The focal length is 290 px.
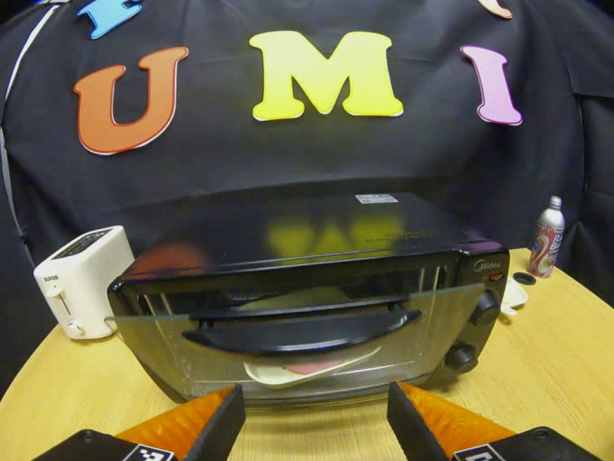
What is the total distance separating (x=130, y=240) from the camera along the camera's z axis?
0.598m

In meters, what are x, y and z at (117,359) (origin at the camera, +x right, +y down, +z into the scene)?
(-0.274, 0.191, 0.303)

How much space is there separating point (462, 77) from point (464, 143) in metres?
0.217

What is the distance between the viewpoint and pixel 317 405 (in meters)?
0.233

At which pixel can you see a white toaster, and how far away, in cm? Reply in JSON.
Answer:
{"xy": [83, 280], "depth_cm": 32.7}

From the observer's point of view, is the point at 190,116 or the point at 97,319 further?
the point at 190,116

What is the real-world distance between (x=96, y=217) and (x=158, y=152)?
238 mm

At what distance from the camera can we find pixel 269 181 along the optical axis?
2.001 feet

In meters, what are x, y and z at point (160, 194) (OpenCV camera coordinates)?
(-0.329, -0.103, 0.588)

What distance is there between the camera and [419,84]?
0.579 m

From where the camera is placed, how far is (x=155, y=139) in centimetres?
55.7

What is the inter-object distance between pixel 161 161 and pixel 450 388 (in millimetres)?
690

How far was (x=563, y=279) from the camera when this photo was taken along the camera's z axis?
0.405 m

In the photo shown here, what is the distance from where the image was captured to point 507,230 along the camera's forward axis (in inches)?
27.13

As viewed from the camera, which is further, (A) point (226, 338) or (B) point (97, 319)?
(B) point (97, 319)

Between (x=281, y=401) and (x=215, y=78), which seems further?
(x=215, y=78)

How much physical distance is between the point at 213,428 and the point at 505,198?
0.847 m

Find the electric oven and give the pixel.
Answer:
[307,301]

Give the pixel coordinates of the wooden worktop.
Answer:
[586,373]

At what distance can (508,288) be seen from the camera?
0.375 m
